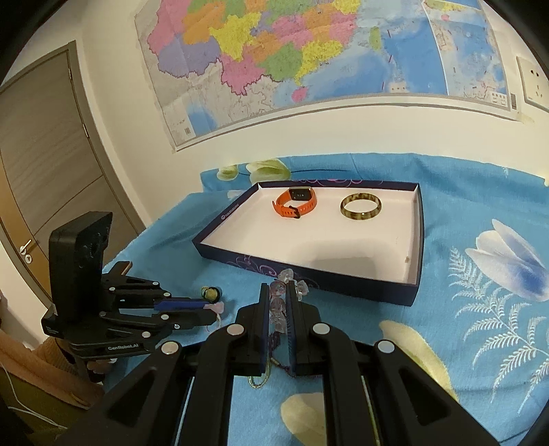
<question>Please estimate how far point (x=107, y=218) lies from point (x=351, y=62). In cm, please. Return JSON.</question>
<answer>{"estimate_cm": 41.2}</answer>
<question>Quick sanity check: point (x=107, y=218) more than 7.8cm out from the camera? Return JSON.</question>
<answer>{"estimate": true}</answer>
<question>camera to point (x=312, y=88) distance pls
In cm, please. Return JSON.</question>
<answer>{"estimate_cm": 31.7}</answer>
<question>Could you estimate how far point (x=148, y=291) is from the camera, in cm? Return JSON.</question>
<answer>{"estimate_cm": 18.5}</answer>
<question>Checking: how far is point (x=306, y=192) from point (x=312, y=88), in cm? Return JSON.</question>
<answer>{"estimate_cm": 20.7}</answer>
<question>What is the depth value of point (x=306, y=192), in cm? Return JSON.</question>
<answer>{"estimate_cm": 34.1}</answer>
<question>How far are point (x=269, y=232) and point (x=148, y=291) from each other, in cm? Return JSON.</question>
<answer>{"estimate_cm": 18.6}</answer>
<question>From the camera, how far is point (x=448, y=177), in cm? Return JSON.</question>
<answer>{"estimate_cm": 25.9}</answer>
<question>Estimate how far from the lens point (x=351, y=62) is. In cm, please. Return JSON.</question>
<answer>{"estimate_cm": 24.8}</answer>
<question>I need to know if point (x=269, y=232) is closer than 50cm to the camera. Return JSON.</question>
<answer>{"estimate": true}</answer>
